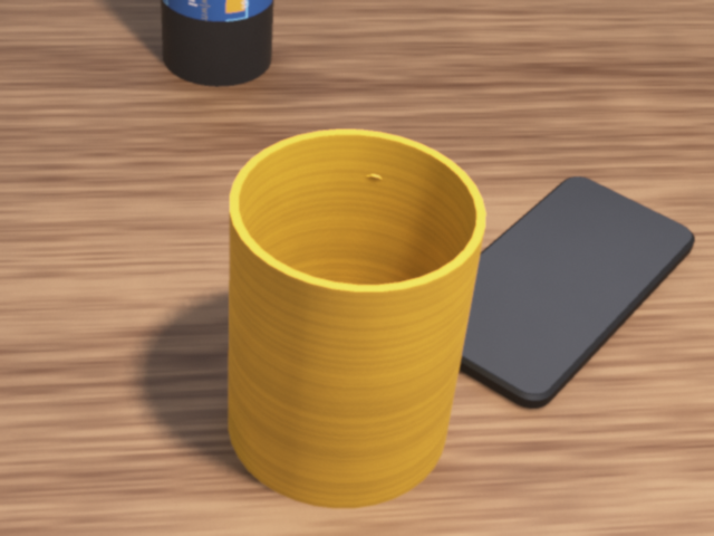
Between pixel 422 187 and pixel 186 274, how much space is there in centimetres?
14.2

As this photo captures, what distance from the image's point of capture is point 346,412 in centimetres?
43.2

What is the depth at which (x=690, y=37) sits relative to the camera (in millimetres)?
746

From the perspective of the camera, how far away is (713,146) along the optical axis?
2.174 feet

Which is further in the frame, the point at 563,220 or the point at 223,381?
the point at 563,220

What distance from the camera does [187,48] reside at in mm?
658

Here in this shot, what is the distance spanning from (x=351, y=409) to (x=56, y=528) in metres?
0.12

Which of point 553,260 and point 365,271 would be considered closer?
point 365,271

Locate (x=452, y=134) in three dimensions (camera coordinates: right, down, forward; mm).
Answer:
(50, -69, 654)

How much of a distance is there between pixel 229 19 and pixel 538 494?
11.88 inches

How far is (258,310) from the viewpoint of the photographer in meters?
0.42

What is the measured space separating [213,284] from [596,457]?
0.596ft

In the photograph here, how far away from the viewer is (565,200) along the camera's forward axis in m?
0.60

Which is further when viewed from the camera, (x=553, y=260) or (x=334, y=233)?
(x=553, y=260)

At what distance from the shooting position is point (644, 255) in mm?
579

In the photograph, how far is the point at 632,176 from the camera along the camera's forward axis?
637mm

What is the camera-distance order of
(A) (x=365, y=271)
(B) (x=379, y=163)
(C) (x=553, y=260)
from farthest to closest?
1. (C) (x=553, y=260)
2. (A) (x=365, y=271)
3. (B) (x=379, y=163)

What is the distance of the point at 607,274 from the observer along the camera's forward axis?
567 millimetres

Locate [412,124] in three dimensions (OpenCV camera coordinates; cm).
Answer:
(2.9, -7.5, 65.8)

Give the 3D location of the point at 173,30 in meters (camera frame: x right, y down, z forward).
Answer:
(-0.096, -0.124, 0.658)

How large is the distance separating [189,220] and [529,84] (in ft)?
0.72

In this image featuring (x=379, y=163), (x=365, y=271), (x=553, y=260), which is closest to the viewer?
(x=379, y=163)

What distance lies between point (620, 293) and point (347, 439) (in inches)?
6.86
